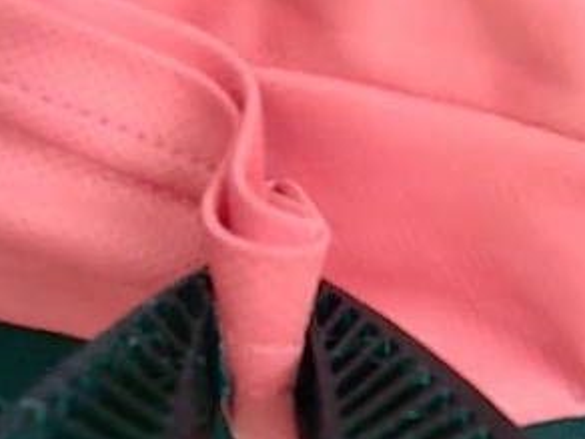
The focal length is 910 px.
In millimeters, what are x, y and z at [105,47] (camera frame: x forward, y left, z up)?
(136, 28, 26)

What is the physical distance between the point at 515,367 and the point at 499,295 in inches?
0.57

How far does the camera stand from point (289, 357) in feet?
0.395

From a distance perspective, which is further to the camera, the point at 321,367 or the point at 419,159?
the point at 419,159

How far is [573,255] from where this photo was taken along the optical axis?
0.153 meters

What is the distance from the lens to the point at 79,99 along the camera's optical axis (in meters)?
0.137

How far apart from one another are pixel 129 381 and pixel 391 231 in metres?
0.060

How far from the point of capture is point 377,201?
15.1 cm

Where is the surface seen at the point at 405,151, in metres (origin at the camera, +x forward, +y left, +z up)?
(0.147, -0.018, 0.011)

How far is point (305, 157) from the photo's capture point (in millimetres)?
148

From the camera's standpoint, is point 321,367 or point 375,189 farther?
point 375,189

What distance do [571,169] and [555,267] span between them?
17 mm

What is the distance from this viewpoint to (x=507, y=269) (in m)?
0.155

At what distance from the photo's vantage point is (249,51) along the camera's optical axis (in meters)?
0.145

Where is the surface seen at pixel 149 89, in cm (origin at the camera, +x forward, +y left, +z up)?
(13.8, 2.2, 2.0)

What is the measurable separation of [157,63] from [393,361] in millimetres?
59

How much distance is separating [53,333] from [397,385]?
3.64 inches

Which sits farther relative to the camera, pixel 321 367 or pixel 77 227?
pixel 77 227

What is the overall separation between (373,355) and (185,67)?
5.4 cm

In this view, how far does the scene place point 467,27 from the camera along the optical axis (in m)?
0.140

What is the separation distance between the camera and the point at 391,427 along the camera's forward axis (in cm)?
10.0
